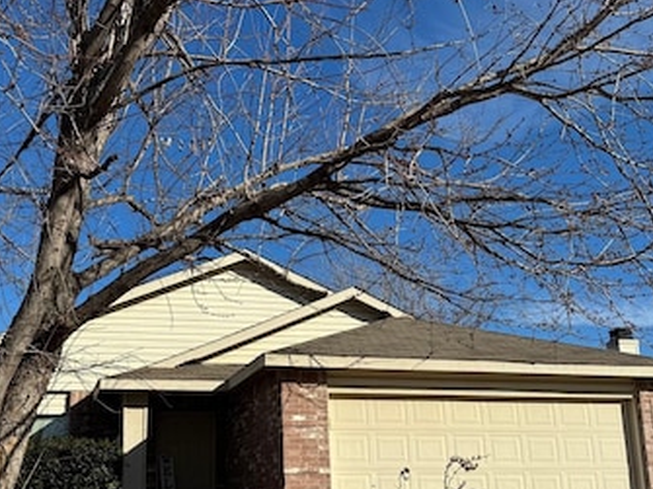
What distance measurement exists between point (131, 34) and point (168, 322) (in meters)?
11.0

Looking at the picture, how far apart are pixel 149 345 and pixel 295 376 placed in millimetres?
5644

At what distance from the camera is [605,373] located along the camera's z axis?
44.5 feet

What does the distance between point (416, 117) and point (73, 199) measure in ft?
9.56

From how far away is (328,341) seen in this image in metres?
13.6

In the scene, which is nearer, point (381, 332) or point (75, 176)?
point (75, 176)

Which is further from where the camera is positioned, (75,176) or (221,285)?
(221,285)

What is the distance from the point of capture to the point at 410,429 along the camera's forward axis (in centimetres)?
1284

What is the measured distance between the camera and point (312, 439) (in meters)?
12.0

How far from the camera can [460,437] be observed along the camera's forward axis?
42.6 ft

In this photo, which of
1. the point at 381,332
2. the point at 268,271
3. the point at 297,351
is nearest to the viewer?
the point at 297,351

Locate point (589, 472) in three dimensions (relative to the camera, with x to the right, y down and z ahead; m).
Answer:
(3.86, 3.36, 13.45)

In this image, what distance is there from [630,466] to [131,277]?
9.23 metres

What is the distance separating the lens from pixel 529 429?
13.3 meters

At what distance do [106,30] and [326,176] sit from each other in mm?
2072

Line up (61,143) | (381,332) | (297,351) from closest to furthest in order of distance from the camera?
(61,143) → (297,351) → (381,332)

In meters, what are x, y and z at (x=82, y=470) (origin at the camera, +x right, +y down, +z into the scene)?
(-3.38, 3.13, 12.40)

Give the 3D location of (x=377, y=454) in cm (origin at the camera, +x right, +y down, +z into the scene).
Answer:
(70, 292, 1255)

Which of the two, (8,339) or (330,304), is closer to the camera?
(8,339)

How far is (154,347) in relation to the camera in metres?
17.1

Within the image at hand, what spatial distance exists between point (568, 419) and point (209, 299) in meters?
7.51

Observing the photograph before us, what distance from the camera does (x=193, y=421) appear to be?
15984mm

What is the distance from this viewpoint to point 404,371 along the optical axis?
1275 centimetres
